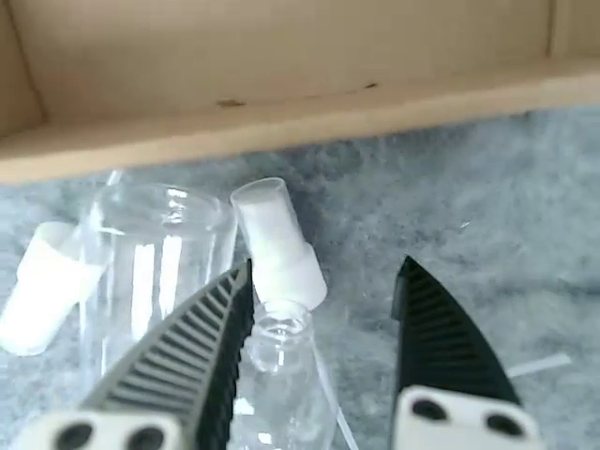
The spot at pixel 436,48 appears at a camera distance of 12.8cm.
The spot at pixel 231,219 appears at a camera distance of 15.1cm.
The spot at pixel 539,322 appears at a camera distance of 16.3cm.
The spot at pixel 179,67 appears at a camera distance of 13.4cm.
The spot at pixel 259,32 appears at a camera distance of 13.2cm.
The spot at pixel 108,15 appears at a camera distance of 13.0cm.
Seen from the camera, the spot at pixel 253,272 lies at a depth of 13.7cm.
